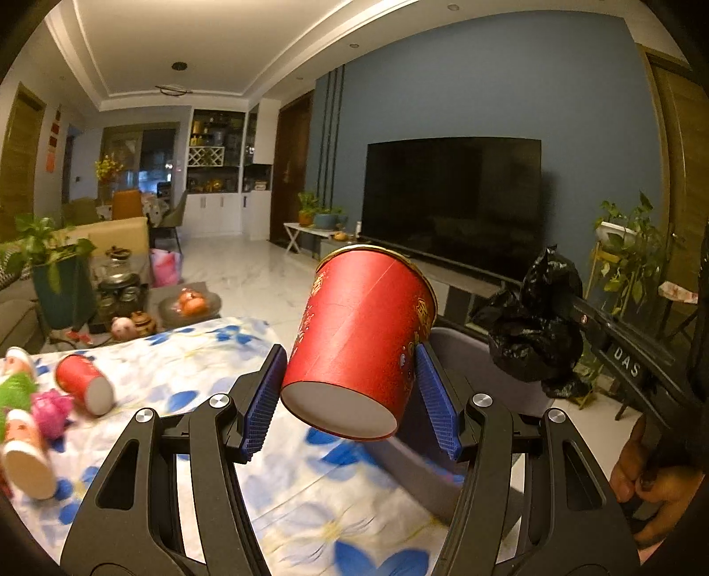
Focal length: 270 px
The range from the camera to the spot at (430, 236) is 1793 mm.
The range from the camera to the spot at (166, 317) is 663 mm.
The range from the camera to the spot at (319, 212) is 2717 mm.
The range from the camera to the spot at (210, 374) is 289 mm.
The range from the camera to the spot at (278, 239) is 4151 mm.
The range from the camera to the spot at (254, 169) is 4176 mm.
